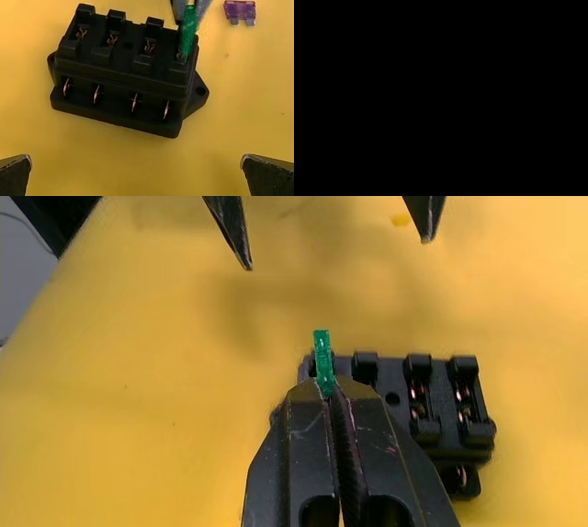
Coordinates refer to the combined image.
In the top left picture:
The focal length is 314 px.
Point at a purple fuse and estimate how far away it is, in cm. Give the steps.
Pixel: (238, 9)
Edge pixels: (225, 13), (255, 13)
Size in the image = 255 - 225 = 30 px
Real size: about 1.9 cm
Depth = focal length * real size / size in the image = 314 * 1.9 / 30 = 19.9 cm
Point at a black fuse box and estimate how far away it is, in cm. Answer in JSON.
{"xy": [127, 82], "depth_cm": 13.9}
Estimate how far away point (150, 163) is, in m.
0.149
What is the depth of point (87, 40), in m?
0.145
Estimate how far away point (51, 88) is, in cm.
16.8
